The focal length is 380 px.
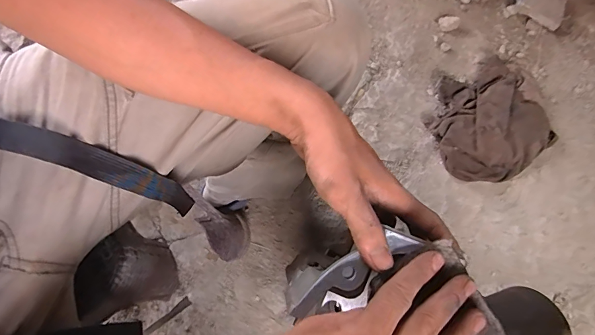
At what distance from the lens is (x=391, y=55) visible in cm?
85.3

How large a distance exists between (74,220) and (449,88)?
2.457ft

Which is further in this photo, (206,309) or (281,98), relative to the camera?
(206,309)

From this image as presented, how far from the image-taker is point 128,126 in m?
0.318

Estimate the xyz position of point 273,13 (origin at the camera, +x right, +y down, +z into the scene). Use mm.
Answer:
(-20, -130, 324)

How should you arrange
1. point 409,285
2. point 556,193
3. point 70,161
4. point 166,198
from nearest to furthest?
1. point 409,285
2. point 70,161
3. point 166,198
4. point 556,193

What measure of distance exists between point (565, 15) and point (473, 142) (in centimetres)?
40.7

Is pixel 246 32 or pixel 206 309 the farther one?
pixel 206 309

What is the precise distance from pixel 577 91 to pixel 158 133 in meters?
0.890

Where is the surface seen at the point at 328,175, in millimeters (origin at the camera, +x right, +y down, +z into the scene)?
(21, 6, 255)

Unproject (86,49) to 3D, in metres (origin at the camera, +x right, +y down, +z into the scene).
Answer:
(-0.147, -0.082, 0.267)

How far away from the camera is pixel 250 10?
1.072 ft

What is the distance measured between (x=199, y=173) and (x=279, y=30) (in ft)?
0.507

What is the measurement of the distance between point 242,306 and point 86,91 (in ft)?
1.644

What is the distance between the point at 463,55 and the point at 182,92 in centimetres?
76.1

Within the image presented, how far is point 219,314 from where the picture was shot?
69.0 cm

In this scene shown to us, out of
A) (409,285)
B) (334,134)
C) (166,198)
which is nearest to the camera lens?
(409,285)

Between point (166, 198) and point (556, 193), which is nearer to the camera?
point (166, 198)

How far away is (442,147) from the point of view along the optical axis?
76.4 cm

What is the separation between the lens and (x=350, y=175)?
0.835 ft

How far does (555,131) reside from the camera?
79.3cm

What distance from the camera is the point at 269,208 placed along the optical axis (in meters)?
0.754

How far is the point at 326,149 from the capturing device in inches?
10.33
